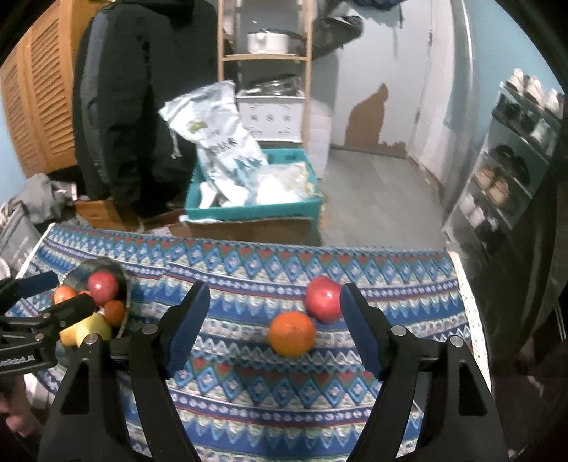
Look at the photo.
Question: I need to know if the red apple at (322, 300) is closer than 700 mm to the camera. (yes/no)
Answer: yes

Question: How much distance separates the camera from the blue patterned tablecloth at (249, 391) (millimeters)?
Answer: about 240 mm

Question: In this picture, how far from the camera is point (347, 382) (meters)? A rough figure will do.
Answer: about 0.25 m

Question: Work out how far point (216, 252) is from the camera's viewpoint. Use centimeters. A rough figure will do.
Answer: about 38 cm

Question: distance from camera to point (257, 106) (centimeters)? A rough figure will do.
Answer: about 62 cm

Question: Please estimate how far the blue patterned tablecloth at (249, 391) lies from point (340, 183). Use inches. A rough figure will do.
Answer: about 46 in

